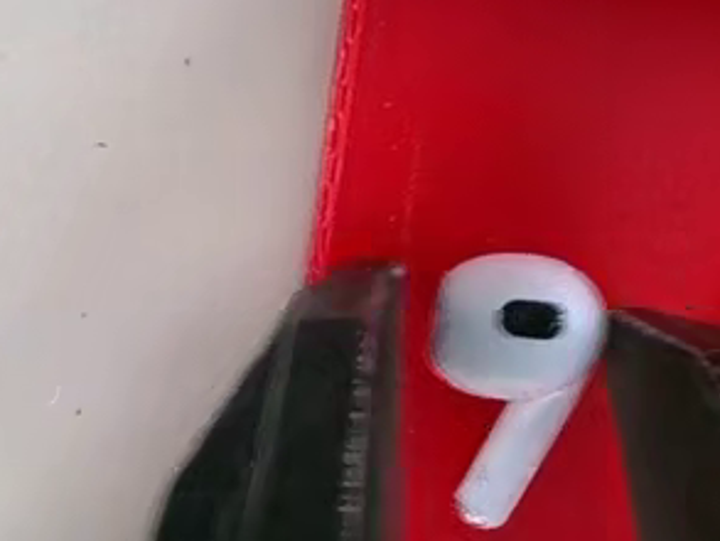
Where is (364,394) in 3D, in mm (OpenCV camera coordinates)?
(1, 9, 72)

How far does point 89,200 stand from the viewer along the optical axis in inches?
4.02

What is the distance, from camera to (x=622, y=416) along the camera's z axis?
0.311 feet

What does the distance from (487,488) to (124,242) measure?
4.6cm

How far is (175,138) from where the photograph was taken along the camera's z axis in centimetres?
10.1

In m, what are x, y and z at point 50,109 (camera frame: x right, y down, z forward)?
(-0.031, -0.016, 0.100)

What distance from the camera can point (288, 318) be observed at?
91 mm

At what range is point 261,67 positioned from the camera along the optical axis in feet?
0.326

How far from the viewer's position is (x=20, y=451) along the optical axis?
10.8 centimetres

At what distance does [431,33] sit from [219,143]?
0.96 inches

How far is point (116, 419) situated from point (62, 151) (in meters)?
0.029

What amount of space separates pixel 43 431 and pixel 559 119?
0.211 feet

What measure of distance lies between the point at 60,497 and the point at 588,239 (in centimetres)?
6.4

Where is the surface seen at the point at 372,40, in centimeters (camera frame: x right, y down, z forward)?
(0.1, -2.3, 9.9)

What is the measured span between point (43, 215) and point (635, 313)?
0.201ft

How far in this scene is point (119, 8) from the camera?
98 mm

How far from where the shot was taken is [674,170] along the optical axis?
0.105 metres

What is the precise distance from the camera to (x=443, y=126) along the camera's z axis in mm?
102
